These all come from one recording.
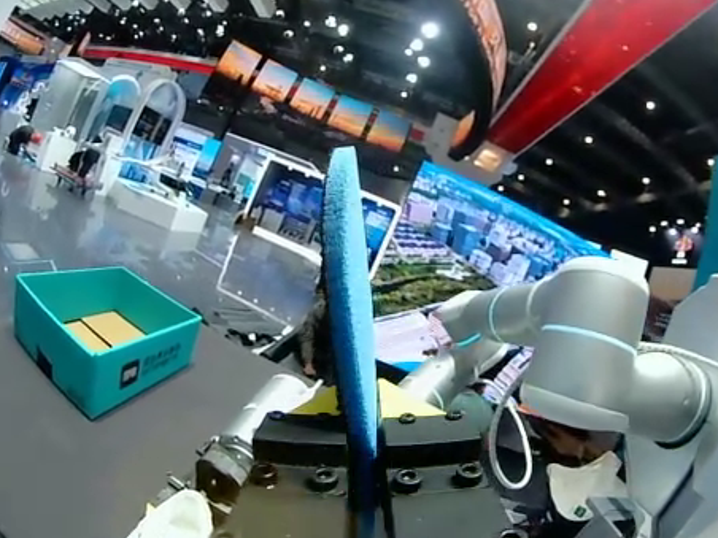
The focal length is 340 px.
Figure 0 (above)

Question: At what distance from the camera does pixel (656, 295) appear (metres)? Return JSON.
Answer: {"answer_m": 4.92}

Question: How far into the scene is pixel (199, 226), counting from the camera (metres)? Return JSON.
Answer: {"answer_m": 5.17}

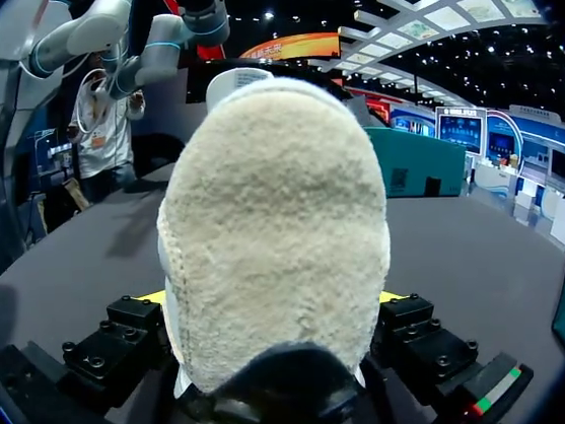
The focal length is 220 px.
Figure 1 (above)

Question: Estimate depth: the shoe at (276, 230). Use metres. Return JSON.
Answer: {"answer_m": 0.05}

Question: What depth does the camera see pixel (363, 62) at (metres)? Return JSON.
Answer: {"answer_m": 4.71}

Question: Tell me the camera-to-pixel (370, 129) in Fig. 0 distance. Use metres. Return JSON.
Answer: {"answer_m": 6.76}

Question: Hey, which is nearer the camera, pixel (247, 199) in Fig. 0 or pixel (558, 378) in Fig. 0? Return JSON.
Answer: {"answer": "pixel (558, 378) in Fig. 0"}

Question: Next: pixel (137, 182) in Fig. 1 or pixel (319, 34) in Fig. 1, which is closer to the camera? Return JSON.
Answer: {"answer": "pixel (137, 182) in Fig. 1"}

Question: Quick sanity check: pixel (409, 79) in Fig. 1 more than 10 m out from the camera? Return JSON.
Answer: {"answer": false}

